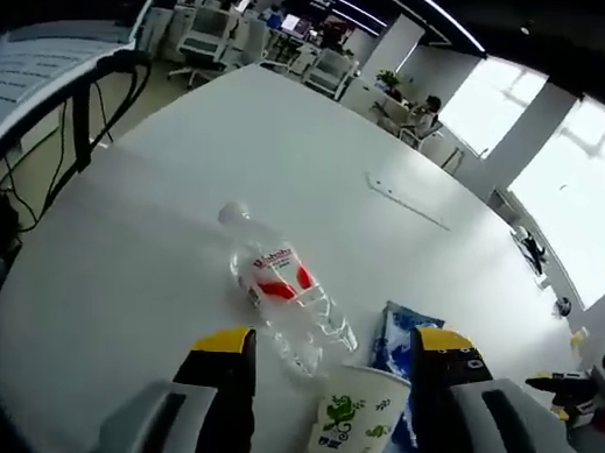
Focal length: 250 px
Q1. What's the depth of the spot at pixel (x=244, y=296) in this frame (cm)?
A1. About 22.1 centimeters

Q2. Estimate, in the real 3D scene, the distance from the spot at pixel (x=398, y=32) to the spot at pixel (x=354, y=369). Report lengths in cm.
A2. About 608.5 centimeters

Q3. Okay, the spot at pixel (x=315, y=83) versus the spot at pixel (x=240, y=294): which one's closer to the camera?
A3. The spot at pixel (x=240, y=294)

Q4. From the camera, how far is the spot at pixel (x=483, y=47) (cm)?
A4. About 263.0 centimeters

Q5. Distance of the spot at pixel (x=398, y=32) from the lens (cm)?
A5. About 385.5 centimeters

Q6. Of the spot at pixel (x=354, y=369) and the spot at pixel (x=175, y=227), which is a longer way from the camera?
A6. The spot at pixel (x=175, y=227)

